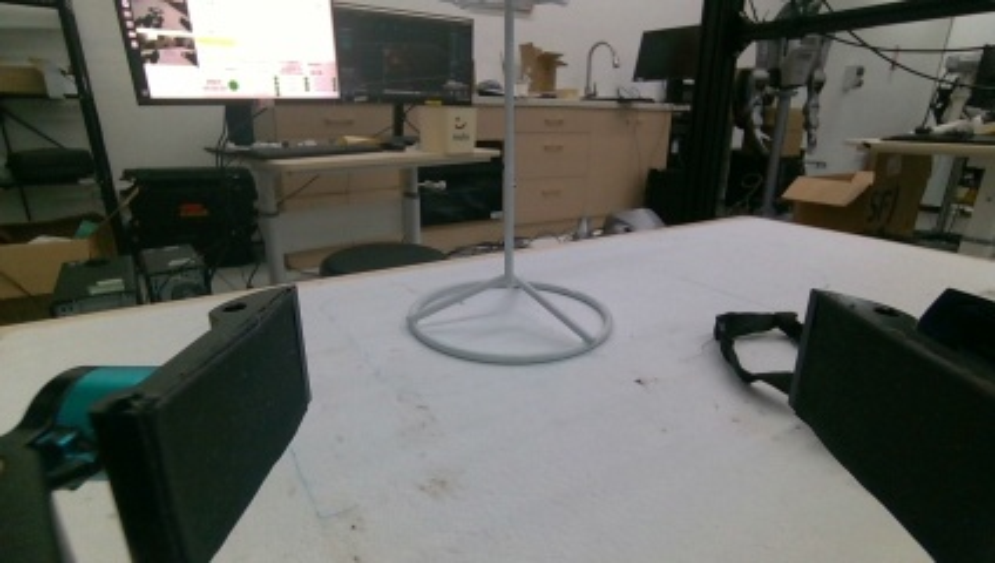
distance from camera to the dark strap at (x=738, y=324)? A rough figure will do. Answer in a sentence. The estimated depth of the dark strap at (x=738, y=324) from the camera is 32 cm.
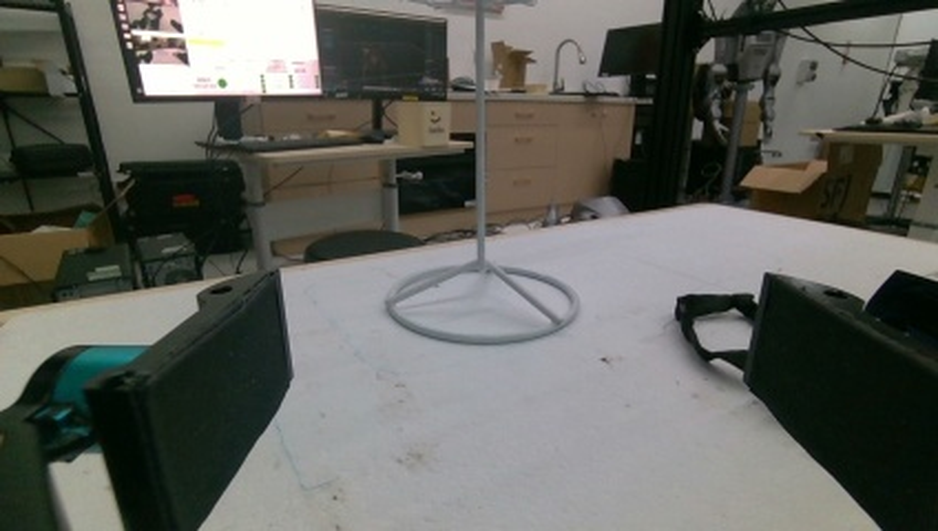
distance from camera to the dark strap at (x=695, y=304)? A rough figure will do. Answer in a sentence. The estimated depth of the dark strap at (x=695, y=304) from the camera is 32 cm.
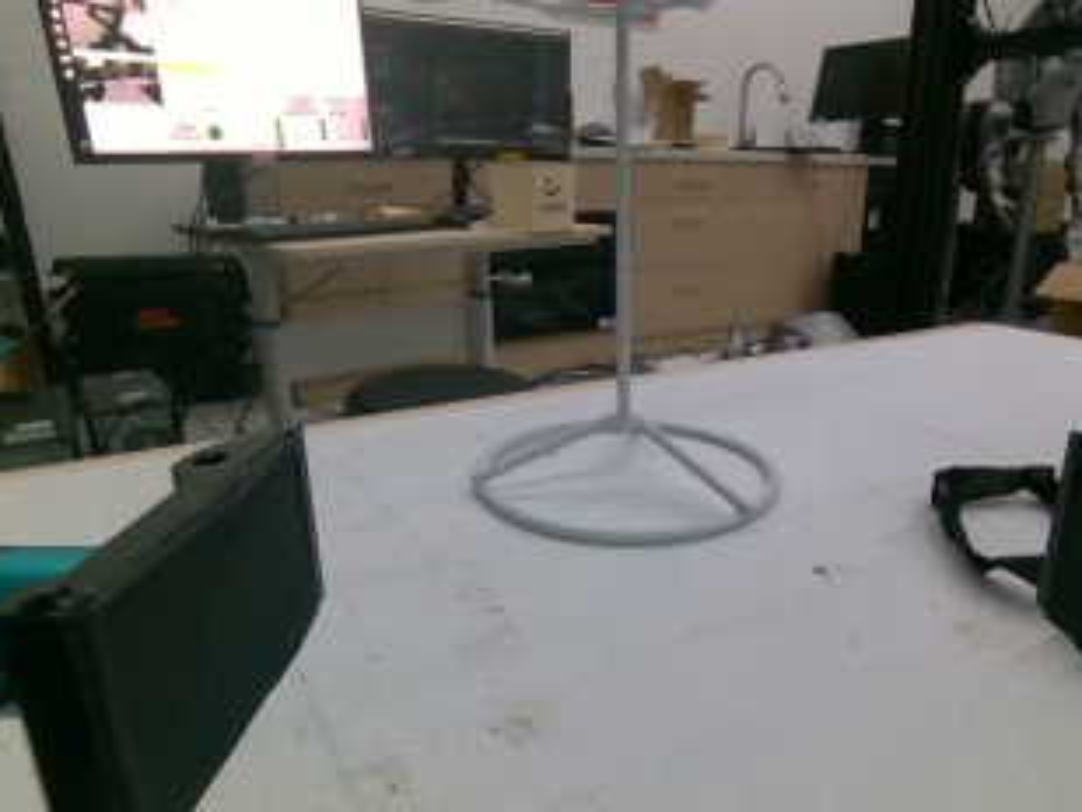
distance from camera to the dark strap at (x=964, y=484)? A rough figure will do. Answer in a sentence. The estimated depth of the dark strap at (x=964, y=484) from the camera is 32 cm.
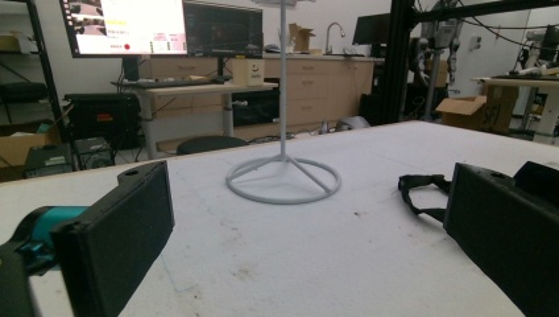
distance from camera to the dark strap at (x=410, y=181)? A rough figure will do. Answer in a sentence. The estimated depth of the dark strap at (x=410, y=181) from the camera is 32 cm.
